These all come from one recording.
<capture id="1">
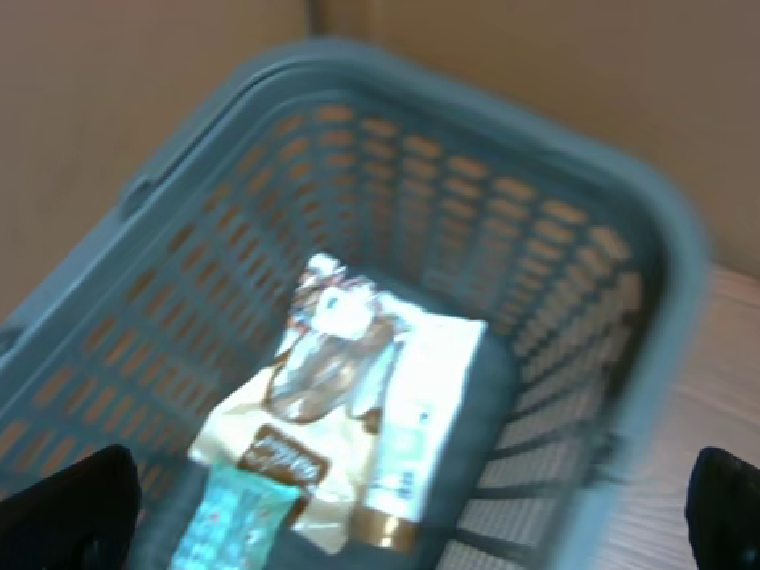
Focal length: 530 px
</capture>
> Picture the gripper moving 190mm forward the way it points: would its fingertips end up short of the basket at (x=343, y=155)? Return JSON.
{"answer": true}
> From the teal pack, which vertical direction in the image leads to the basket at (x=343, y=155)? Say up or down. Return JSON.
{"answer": "up"}
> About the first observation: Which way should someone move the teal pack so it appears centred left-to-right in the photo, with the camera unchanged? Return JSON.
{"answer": "right"}
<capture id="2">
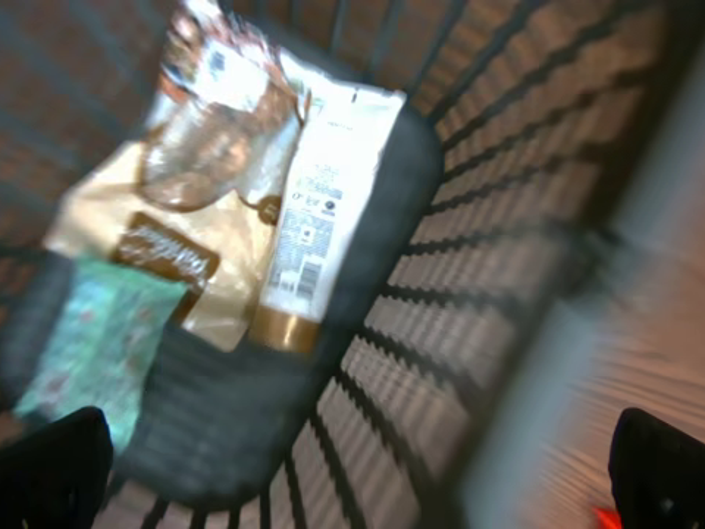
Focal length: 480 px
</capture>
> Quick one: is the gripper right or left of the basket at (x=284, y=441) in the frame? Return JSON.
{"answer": "right"}
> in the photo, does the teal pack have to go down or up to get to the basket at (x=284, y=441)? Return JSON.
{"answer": "down"}
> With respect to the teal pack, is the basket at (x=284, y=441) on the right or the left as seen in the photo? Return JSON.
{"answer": "right"}
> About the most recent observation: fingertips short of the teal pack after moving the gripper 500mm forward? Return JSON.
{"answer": false}
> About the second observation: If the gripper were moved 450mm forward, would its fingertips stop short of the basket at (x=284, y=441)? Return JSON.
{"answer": false}
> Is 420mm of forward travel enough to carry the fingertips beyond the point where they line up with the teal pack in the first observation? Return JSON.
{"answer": true}
